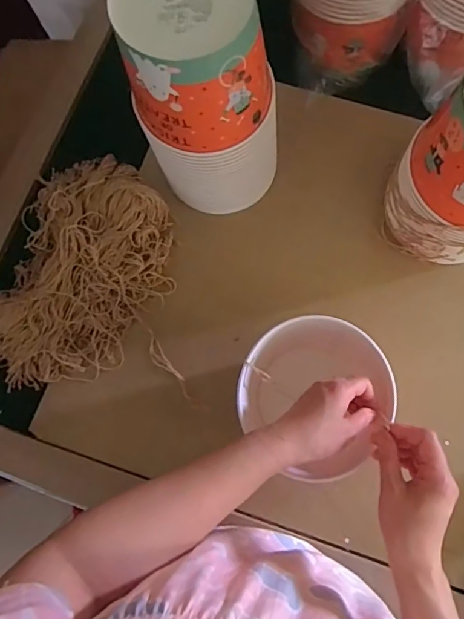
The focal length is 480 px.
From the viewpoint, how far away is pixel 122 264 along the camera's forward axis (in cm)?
64.5

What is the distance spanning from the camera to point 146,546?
407 millimetres

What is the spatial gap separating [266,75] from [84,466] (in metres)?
0.660

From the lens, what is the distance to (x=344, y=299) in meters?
0.657

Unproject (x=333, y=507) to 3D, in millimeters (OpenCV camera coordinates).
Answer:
(129, 247, 613)

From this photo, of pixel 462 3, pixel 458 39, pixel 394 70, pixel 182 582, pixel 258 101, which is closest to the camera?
pixel 182 582

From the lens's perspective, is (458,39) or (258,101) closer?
(258,101)

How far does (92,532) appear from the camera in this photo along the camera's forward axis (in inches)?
15.82

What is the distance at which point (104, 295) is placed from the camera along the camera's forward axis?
645 millimetres

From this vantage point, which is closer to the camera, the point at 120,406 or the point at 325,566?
the point at 325,566

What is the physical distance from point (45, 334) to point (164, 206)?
0.229 m

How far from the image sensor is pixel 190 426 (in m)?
0.638

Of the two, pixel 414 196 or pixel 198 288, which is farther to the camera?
pixel 198 288

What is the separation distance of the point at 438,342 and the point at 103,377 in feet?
1.449

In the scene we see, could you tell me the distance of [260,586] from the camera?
390mm

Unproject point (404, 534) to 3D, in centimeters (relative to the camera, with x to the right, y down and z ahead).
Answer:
(14.4, 18.6, 40.2)

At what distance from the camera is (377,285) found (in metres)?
0.658

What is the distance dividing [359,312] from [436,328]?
0.337ft

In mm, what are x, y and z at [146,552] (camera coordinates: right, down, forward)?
(-67, 193, 405)

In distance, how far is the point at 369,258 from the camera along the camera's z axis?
0.682 meters

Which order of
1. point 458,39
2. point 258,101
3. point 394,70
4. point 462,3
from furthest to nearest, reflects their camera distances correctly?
point 394,70
point 458,39
point 462,3
point 258,101

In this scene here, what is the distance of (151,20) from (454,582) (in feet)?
2.219

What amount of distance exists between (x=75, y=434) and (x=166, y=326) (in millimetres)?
177
